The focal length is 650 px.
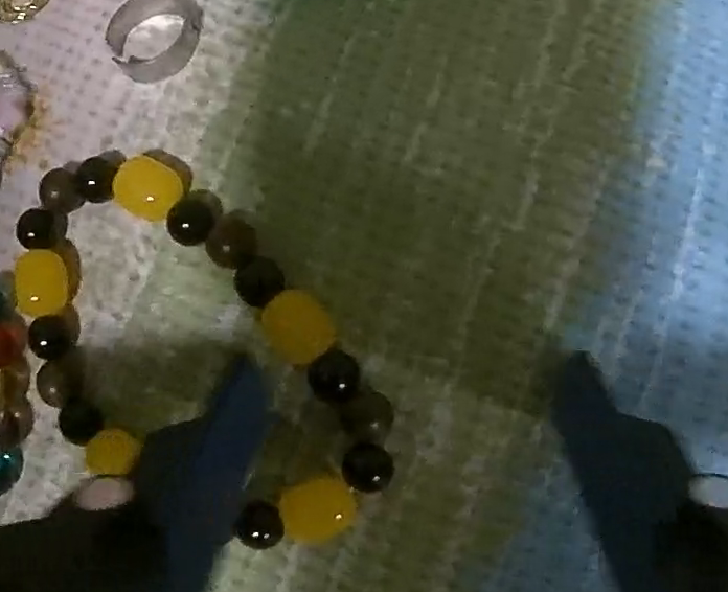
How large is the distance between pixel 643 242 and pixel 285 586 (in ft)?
0.327

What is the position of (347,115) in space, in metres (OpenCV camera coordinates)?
(-0.004, -0.038, 0.131)

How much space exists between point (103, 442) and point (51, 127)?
0.236ft

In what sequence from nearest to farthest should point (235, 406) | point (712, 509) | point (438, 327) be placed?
point (712, 509), point (235, 406), point (438, 327)

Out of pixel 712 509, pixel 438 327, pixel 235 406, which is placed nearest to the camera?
pixel 712 509

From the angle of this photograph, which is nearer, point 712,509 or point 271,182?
point 712,509

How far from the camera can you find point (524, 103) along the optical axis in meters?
0.129

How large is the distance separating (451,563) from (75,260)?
9.8cm

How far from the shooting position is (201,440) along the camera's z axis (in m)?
0.092

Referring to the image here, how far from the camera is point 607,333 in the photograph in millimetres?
121

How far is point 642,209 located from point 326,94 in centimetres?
7.1

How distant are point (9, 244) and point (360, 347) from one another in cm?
8.2

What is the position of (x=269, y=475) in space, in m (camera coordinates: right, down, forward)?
(-0.019, 0.035, 0.121)

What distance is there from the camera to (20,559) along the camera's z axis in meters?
0.070

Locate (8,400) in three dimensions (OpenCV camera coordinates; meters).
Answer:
(-0.076, 0.024, 0.123)

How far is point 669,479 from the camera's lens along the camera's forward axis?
82 millimetres

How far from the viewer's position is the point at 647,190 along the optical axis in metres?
0.125

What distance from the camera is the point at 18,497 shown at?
0.396 feet

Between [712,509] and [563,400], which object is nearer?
[712,509]

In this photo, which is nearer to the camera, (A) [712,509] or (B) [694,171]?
(A) [712,509]

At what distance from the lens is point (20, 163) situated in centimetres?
13.3

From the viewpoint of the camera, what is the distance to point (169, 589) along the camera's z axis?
7.1cm

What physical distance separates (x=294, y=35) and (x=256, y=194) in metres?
0.038
